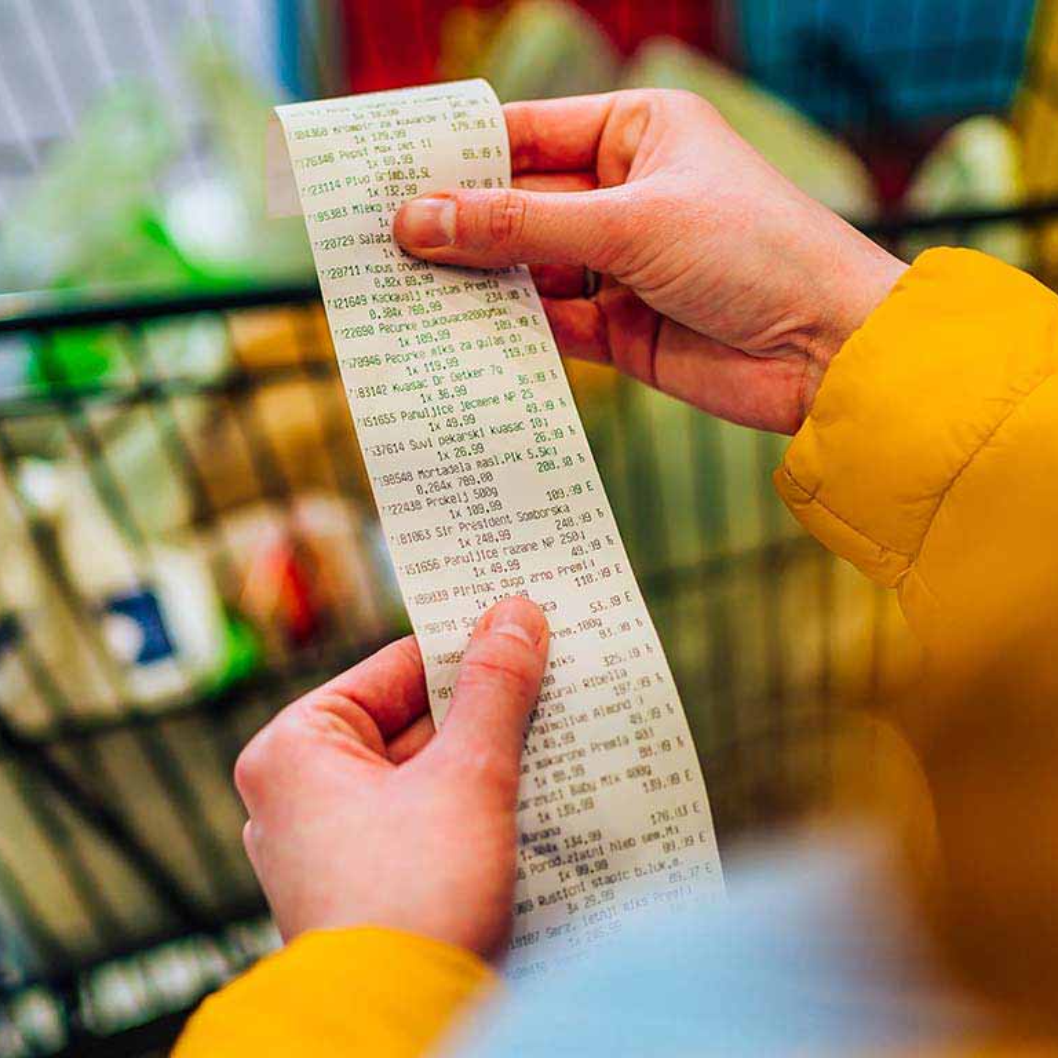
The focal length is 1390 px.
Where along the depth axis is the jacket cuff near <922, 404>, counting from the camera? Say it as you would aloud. Four hundred forty-two millimetres
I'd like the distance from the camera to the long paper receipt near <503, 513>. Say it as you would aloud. Four hundred thirty-two millimetres
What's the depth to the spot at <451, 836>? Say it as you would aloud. Three hundred sixty-five millimetres
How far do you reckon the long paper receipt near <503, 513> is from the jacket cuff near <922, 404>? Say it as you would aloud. One hundred thirty-eight millimetres
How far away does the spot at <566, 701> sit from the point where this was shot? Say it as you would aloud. Four hundred fourteen millimetres
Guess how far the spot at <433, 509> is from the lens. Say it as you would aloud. Four hundred twenty-seven millimetres
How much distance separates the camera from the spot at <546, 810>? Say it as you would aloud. Four hundred one millimetres
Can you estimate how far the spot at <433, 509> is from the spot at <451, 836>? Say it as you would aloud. One hundred seven millimetres
